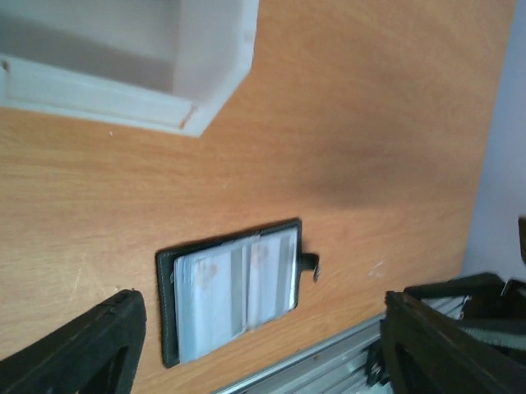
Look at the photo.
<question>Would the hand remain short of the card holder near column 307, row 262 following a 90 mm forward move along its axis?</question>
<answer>yes</answer>
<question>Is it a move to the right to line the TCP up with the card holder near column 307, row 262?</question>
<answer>yes</answer>
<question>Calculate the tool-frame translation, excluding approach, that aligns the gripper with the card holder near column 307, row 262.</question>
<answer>47 mm right, then 143 mm down</answer>
